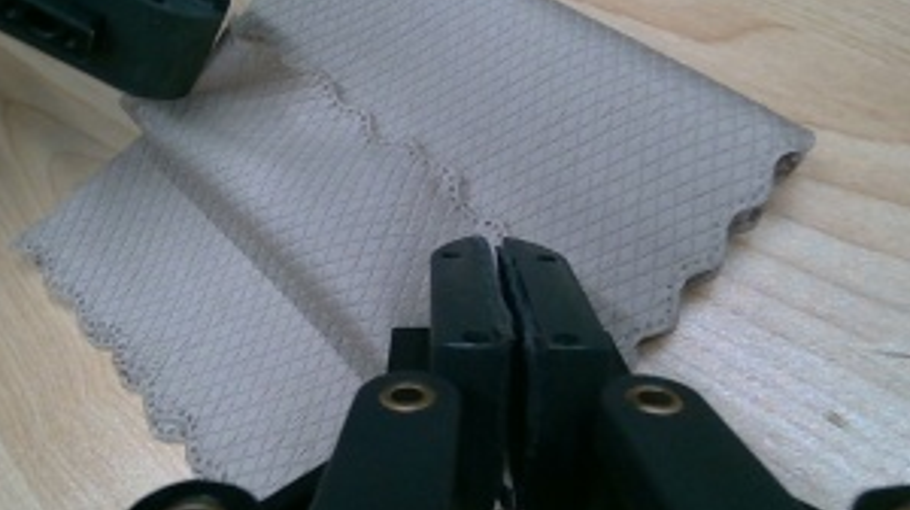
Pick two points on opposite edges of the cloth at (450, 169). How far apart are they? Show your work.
Actual size ~ 11.3 cm
Opposite edges: (155, 427), (611, 31)
Size in the image = sqrt((611 - 155)**2 + (427 - 31)**2) = 604 px
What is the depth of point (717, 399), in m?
0.110
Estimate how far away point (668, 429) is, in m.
0.064
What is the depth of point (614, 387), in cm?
7.2
